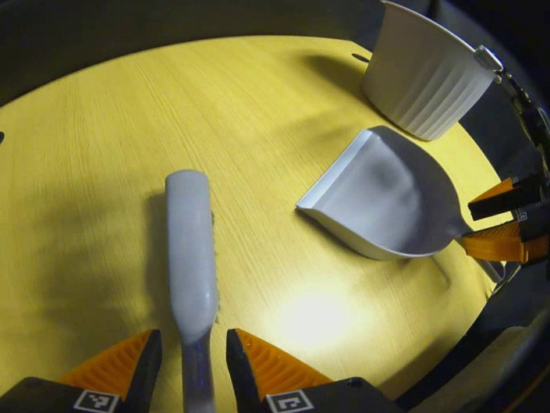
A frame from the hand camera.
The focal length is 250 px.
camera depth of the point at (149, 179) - 21.5 centimetres
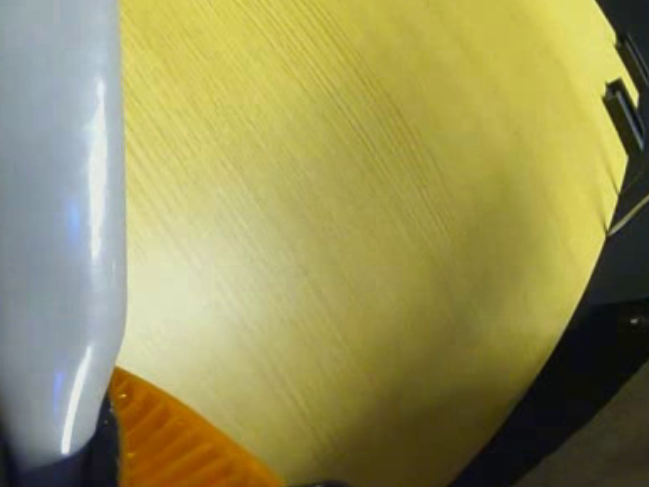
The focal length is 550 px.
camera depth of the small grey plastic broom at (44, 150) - 8.4 centimetres
